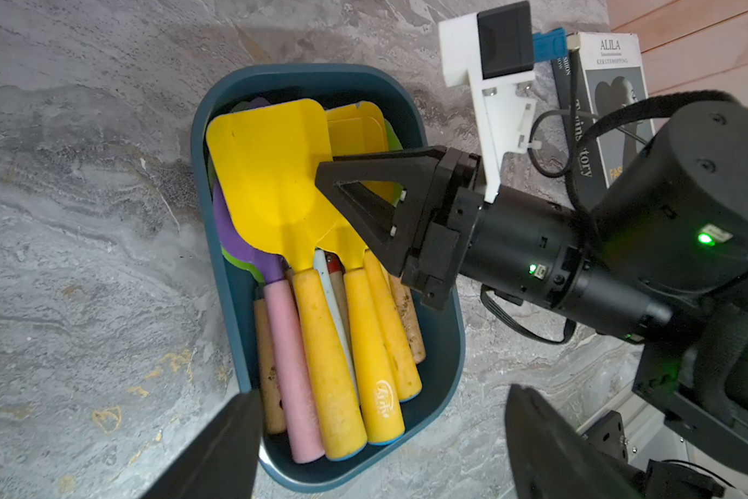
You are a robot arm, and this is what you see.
Lining up the fingers on the top yellow shovel at (267,168) means moving them 0.070 meters left and 0.003 meters up.
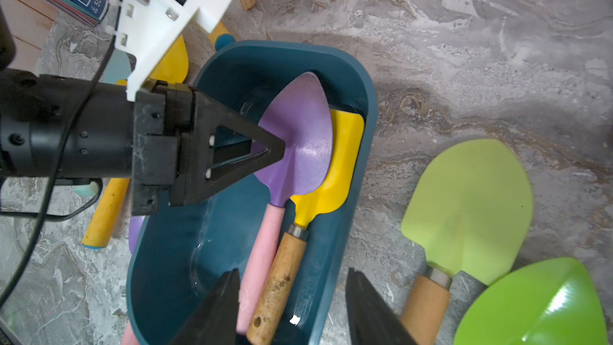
Lining up the fingers on the purple shovel at (299,138) means moving them 0.003 meters right and 0.001 meters up.
